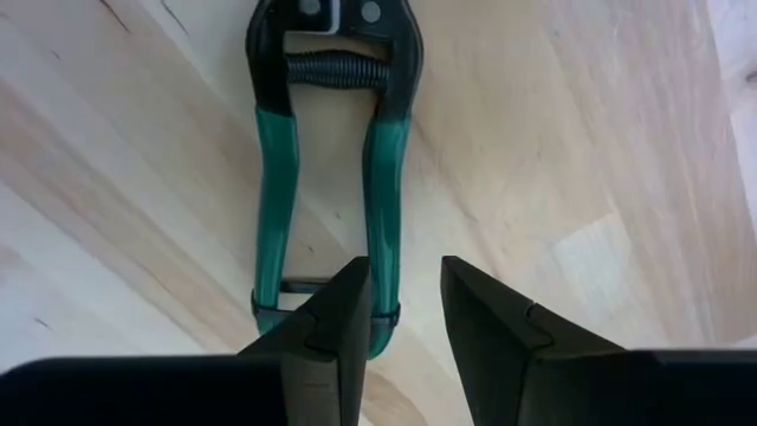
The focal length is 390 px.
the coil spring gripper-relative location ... Left: 2.4 cm; up: 5.5 cm; forward: 1.7 cm.
